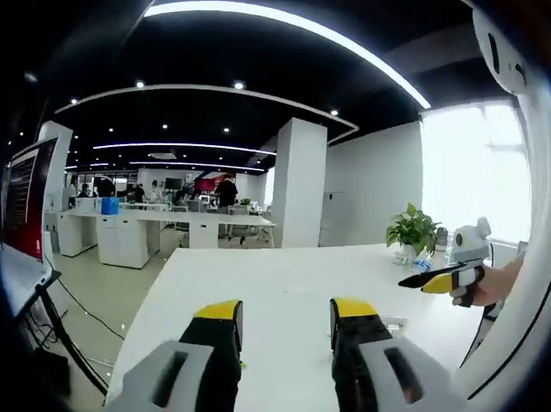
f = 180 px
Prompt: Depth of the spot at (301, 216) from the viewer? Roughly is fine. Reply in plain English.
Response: The depth is 3.0 m.

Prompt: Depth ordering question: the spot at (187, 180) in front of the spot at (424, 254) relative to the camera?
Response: nope

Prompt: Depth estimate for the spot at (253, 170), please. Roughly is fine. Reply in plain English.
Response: That's 5.5 m.

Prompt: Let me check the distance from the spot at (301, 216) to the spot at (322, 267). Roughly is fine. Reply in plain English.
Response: Somewhere around 2.1 m.

